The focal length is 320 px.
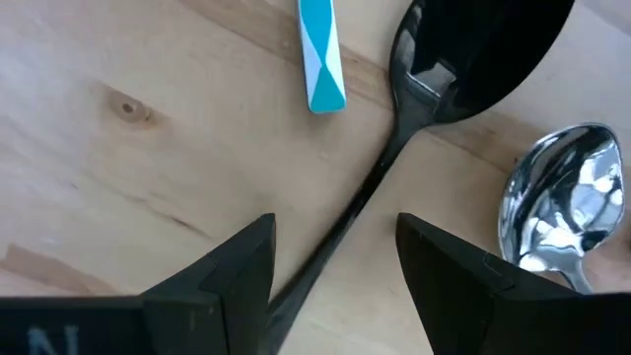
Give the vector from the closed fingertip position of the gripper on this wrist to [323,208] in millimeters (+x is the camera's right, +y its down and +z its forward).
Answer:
(-7, -8, -1)

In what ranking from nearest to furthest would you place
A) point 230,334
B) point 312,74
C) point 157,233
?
1. point 230,334
2. point 312,74
3. point 157,233

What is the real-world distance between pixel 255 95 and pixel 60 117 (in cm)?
6.2

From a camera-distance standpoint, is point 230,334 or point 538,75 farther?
point 538,75

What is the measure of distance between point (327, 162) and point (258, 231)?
0.104 ft

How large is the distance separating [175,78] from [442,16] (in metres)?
0.08

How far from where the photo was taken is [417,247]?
0.09 metres

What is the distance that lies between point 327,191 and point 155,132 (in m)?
0.06

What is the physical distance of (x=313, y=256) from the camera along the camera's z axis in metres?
0.11

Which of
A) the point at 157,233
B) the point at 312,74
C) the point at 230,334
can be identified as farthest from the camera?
the point at 157,233

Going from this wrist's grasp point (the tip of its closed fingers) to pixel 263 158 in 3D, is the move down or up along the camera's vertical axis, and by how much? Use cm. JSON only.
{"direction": "up", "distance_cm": 2.4}

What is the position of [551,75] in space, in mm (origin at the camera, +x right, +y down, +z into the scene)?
(74, -31, 99)

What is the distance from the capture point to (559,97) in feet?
0.33

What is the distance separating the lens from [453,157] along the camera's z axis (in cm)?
10.5

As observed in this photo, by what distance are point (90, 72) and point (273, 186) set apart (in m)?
0.07

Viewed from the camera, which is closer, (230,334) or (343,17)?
(230,334)

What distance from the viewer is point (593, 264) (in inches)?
4.52

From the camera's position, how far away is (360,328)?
12.0 centimetres

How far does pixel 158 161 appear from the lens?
0.339 ft

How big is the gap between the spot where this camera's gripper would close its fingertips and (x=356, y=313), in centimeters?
3.4

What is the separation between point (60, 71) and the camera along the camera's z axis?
0.10 metres

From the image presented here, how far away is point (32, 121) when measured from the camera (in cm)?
10.0

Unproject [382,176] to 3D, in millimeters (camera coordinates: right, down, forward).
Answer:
(22, 0, 105)

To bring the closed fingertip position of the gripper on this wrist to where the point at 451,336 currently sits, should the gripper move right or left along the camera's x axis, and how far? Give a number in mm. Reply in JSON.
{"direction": "right", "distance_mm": 22}

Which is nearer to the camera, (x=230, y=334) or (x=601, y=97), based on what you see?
(x=230, y=334)

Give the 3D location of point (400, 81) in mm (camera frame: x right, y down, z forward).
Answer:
(26, -28, 96)
